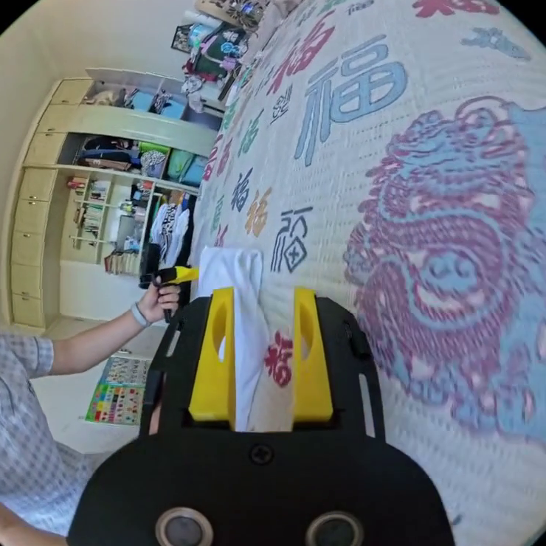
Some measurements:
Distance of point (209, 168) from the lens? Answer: Roughly 85 cm from the viewpoint.
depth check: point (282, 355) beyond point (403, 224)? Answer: Yes.
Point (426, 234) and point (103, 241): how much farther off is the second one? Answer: 232 cm.
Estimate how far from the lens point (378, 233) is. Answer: Somewhere near 12 cm.
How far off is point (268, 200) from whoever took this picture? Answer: Looks like 26 cm.
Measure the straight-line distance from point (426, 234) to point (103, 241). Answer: Straight line: 347 cm.
